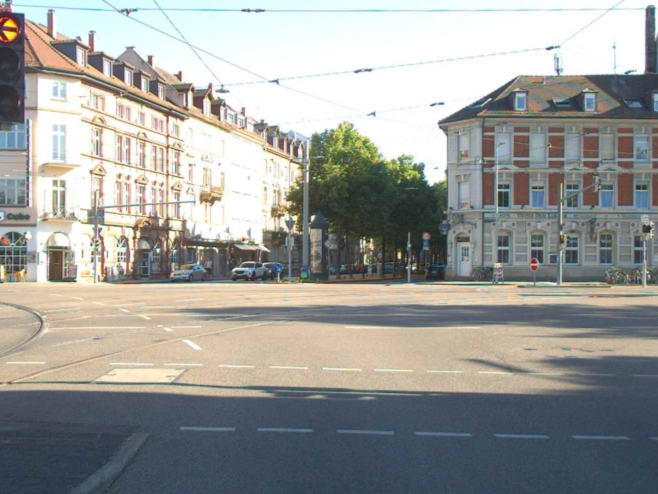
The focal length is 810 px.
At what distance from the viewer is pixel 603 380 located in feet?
33.8

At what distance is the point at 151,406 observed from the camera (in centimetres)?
784

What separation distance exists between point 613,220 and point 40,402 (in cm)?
5585

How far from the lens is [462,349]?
43.4ft

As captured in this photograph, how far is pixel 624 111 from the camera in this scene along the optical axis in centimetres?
5869

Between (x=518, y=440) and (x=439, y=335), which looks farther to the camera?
(x=439, y=335)

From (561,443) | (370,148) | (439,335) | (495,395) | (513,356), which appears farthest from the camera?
(370,148)

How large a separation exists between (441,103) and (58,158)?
136ft

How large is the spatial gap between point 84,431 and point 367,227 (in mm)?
73465

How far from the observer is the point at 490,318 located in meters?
19.2

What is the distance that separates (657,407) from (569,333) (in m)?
7.62

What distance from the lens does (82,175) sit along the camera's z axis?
59089 mm

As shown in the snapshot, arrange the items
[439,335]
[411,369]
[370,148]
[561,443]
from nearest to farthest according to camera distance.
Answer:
[561,443]
[411,369]
[439,335]
[370,148]

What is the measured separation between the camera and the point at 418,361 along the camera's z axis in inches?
454

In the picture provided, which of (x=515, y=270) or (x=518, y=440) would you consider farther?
(x=515, y=270)

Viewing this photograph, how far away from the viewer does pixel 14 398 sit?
793 cm

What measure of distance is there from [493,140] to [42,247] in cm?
3290

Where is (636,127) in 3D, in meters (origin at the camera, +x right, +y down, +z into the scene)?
(22.15, -8.21, 58.73)

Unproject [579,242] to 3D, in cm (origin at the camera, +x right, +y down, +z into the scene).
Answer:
(1808, -28, 5862)

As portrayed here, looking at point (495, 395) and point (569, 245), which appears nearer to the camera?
point (495, 395)

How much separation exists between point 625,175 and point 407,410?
55.1 metres

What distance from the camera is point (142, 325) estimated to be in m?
16.5

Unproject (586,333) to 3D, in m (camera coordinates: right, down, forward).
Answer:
(5.07, 1.63, 16.00)
